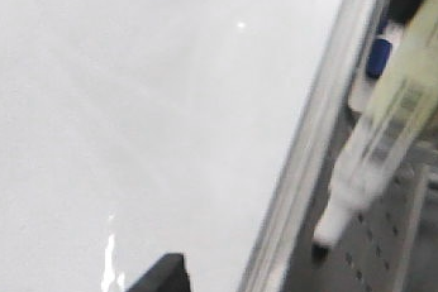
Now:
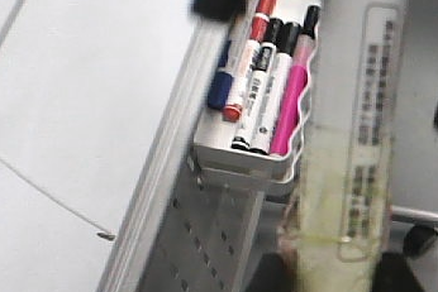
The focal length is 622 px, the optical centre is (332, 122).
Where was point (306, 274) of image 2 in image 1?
moved
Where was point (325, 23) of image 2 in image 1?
moved
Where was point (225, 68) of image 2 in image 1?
[384, 36]
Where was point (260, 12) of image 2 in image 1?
out of view
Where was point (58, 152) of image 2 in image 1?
[220, 98]
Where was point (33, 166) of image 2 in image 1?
[197, 110]
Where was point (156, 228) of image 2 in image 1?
[314, 177]
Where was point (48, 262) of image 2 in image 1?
[212, 204]
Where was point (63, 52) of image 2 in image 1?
[224, 2]
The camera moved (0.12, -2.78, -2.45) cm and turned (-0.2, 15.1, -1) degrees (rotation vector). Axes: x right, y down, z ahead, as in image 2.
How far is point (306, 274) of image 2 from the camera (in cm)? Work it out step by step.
In image 1: it moved, so can't triangulate
Depth ≈ 10.1 cm
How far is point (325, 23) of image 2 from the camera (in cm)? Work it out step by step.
In image 1: it moved, so can't triangulate
Depth ≈ 9.3 cm
